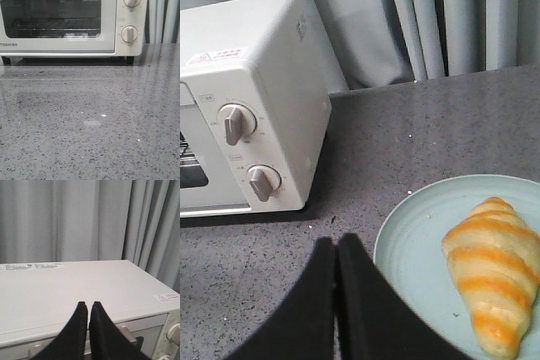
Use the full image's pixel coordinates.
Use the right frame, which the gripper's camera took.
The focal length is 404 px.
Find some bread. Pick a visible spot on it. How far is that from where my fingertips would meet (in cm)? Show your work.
Where the fingertips would meet: pixel (341, 266), depth ≈ 11.7 cm
Bread: pixel (496, 271), depth ≈ 31.8 cm
Forward = object depth − fingertip depth = 31.8 − 11.7 = 20.1 cm
Right of the fingertips ≈ 12.2 cm
Down from the fingertips ≈ 5.9 cm
Total distance = √(forward² + right² + down²) = √(20.1² + 12.2² + 5.9²) = 24.2 cm
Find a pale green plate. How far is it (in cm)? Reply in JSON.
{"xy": [419, 248], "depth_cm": 40.0}
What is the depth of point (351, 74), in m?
0.721
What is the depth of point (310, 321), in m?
0.072
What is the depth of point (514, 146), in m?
0.489
